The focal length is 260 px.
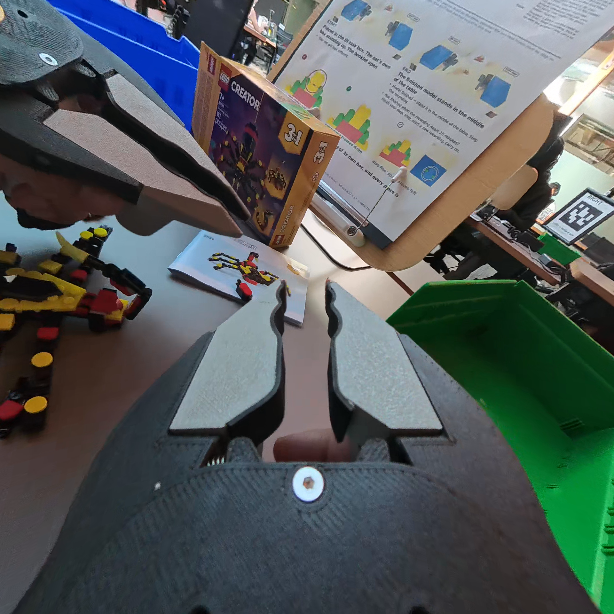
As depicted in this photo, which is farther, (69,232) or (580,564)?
(69,232)

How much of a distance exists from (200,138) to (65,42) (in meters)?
0.234

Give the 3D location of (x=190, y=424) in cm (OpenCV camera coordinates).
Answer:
(-2.9, 2.9, 6.4)

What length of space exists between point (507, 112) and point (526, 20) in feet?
0.349

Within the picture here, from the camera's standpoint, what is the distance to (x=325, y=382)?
23.0 centimetres

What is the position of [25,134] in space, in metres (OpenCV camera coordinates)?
(-0.115, -0.071, 0.105)

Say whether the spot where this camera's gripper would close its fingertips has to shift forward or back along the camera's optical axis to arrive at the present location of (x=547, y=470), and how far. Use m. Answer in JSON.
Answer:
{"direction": "forward", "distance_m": 0.128}

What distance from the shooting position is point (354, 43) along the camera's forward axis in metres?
0.324

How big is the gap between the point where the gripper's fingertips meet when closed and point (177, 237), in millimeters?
188

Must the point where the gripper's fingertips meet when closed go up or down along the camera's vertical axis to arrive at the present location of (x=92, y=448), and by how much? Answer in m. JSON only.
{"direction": "down", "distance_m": 0.089}

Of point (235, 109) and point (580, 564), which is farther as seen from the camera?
point (235, 109)

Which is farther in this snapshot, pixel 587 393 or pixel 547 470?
pixel 587 393

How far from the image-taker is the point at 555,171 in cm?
419.2

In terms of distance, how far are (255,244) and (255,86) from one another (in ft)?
0.514

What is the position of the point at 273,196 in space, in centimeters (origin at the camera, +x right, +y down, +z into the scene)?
(-3.7, -12.5, 29.0)

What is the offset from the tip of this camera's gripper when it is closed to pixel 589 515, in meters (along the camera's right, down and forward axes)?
(0.224, 0.179, 0.051)

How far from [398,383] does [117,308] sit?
7.18 inches

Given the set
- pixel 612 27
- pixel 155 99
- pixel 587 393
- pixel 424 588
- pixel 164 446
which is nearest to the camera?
pixel 424 588

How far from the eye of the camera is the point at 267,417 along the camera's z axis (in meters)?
0.071

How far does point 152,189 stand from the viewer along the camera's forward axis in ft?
0.447

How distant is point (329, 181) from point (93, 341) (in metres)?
0.295

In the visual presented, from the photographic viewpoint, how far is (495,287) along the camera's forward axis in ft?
1.044

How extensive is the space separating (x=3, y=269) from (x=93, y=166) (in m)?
0.105

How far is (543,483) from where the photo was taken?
265mm

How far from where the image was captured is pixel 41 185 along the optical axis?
14.2cm

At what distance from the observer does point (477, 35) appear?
282 mm

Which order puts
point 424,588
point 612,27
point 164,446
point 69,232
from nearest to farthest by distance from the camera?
point 424,588 → point 164,446 → point 69,232 → point 612,27
